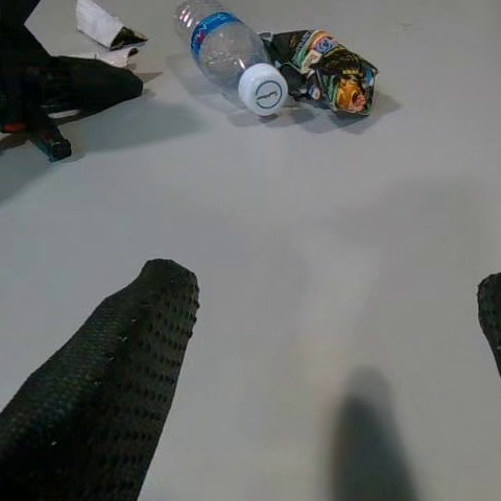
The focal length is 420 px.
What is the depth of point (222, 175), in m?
0.242
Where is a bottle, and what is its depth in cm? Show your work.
Location: (228, 51)
Edge pixels: (209, 78), (254, 33)
Size in pixels = √((254 - 209)² + (78 - 33)²) = 64 px
True size ≈ 4.5 cm
Distance from the camera = focal length · true size / size in pixels = 420 · 4.5 / 64 = 29.5 cm
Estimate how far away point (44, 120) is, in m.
0.273
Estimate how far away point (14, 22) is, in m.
0.247
